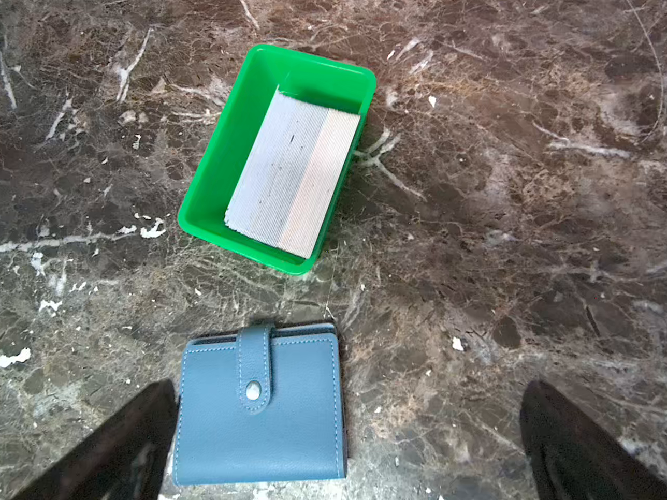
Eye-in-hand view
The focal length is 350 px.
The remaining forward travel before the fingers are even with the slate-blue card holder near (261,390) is 8.0 centimeters.
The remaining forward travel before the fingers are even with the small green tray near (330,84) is 19.1 centimeters.
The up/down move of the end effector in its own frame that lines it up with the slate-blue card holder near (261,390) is 10.3 centimeters down.
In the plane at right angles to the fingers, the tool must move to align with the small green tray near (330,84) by 0.8 centimeters left and 4.7 centimeters up.
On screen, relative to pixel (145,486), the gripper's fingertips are higher.
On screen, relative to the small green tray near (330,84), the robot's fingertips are lower.
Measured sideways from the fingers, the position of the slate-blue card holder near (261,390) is 5.0 centimeters left.
